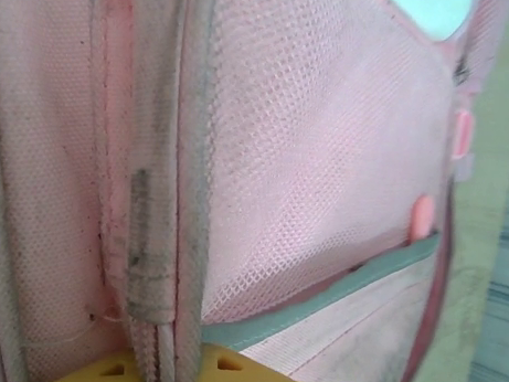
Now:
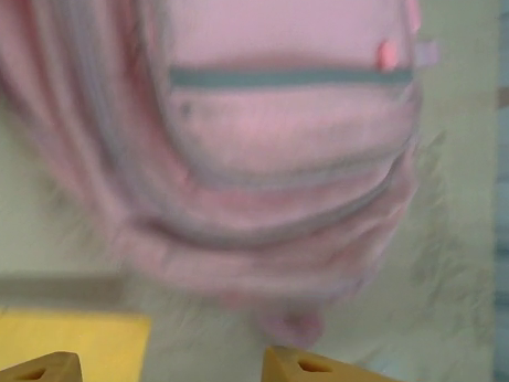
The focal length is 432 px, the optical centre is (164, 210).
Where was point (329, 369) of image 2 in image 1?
on the gripper
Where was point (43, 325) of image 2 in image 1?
out of view
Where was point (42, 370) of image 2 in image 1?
on the gripper
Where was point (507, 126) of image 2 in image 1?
out of view
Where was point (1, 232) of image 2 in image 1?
out of view
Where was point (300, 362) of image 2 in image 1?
on the gripper
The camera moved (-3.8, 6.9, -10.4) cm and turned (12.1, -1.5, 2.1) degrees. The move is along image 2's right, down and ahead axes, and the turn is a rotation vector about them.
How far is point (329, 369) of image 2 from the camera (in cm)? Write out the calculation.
In image 1: it moves with the camera, so can't triangulate
Depth by eye: about 7.9 cm
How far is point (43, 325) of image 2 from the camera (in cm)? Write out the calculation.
In image 1: out of view, so can't triangulate
Depth by eye: about 21.0 cm
